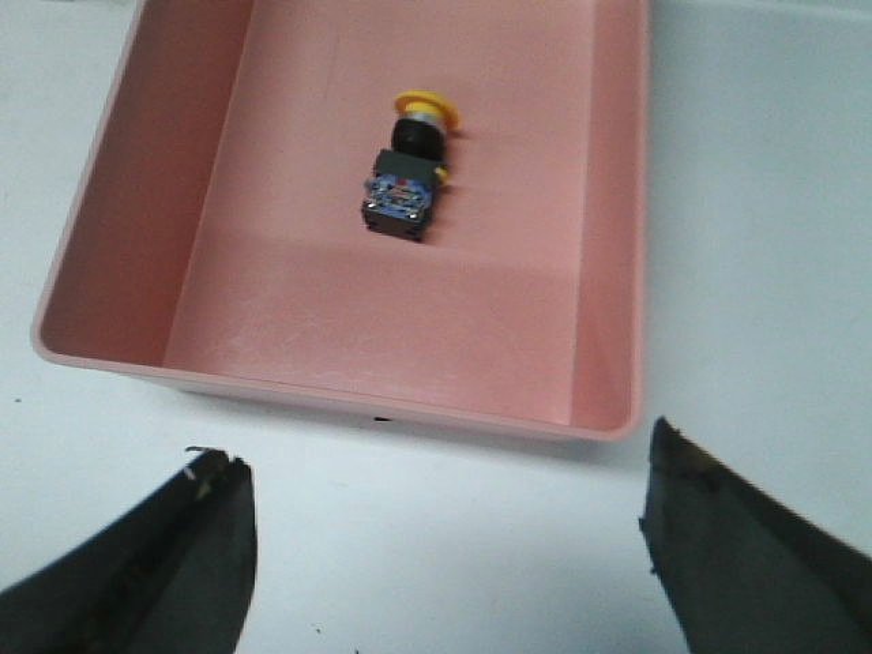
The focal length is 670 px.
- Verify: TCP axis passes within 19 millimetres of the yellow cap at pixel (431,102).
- No.
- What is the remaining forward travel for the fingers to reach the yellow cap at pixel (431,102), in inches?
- Around 11.6 inches forward.
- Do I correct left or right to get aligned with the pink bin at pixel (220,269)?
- Left, I think.
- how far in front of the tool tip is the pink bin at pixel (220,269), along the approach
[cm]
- Still 26.4 centimetres.
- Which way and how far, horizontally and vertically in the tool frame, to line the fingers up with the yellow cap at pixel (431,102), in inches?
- Go 0.2 inches left and 1.9 inches up.
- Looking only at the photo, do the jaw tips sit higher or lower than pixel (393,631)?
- The jaw tips are higher in the photo.
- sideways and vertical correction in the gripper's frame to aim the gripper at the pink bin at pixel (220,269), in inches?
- Go 4.9 inches left and 1.6 inches down.
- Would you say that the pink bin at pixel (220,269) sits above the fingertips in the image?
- Yes.
